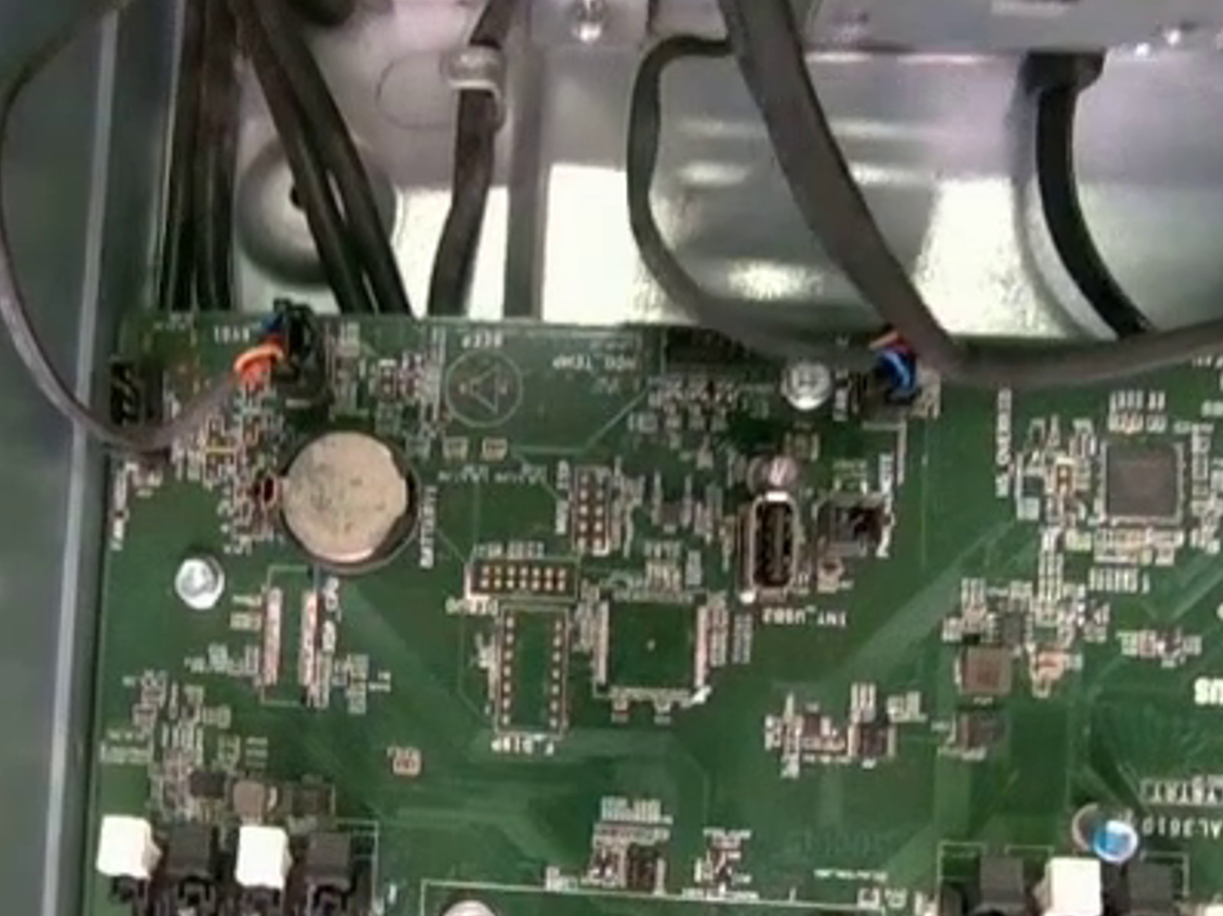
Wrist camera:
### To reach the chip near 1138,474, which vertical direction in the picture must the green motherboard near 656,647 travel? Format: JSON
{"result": "up"}

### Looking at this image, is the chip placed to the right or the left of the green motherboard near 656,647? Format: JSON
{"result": "right"}

